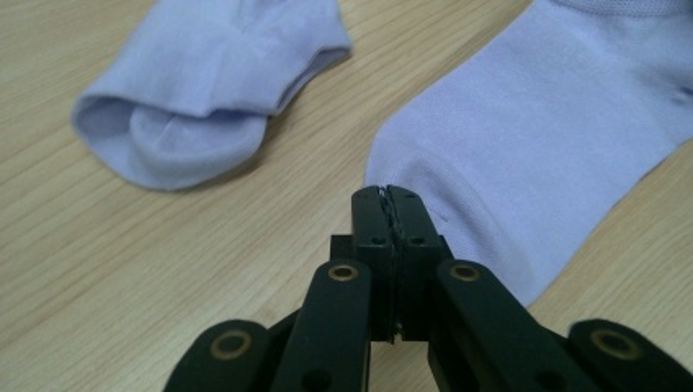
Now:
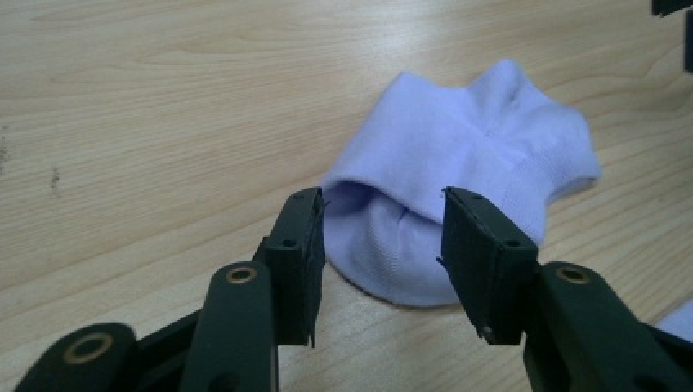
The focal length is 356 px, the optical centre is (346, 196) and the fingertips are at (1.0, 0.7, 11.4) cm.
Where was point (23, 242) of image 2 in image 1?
out of view
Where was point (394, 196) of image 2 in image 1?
[144, 103]
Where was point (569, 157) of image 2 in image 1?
[314, 33]
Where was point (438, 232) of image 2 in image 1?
[208, 125]
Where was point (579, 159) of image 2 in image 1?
[323, 33]
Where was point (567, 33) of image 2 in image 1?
out of view
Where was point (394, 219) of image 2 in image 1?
[161, 123]
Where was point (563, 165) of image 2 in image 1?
[308, 42]
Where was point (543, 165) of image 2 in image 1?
[292, 46]
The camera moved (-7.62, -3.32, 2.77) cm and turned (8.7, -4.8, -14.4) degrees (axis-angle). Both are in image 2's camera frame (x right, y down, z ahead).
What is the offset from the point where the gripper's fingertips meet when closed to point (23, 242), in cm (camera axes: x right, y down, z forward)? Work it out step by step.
In image 1: out of view, so can't triangulate
Depth ~ 13.0 cm
Right of the camera = (x - centre x) * depth / focal length = (23 - 346) * 13.0 / 356 = -11.8 cm
Down from the camera = (y - centre y) * depth / focal length = (242 - 196) * 13.0 / 356 = 1.7 cm
From the fingertips = (right, down, depth) - fingertips = (-11.8, 1.7, 13.0) - (1.0, 0.7, 11.4) = (-12.8, 1.0, 1.6) cm
Is that point where the fingertips would close? no
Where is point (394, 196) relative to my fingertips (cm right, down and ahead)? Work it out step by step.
In image 1: (144, 103)
Lens distortion: small
Without the rotation = (144, 103) rotated by (-8.7, 4.8, 14.4) degrees = (208, 121)
Disparity in x = 208 - 394 = -186 px
Pixels from centre = 208 - 346 = -138 px
Depth = (focal length * move right - pixels from centre * move ahead) / disparity = (356 * (-7.62) - (-138) * 2.77) / (-186) = (-2712.72 - (-382.26)) / (-186) = -2330.46 / (-186) = 12.5 cm
Right of the camera = (x - centre x) * depth / focal length = (394 - 346) * 12.5 / 356 = 1.7 cm
Down from the camera = (y - centre y) * depth / focal length = (196 - 196) * 12.5 / 356 = 0.0 cm
From the fingertips = (right, down, depth) - fingertips = (1.7, 0.0, 12.5) - (1.0, 0.7, 11.4) = (0.7, -0.7, 1.1) cm
Is that point where the fingertips would close? maybe
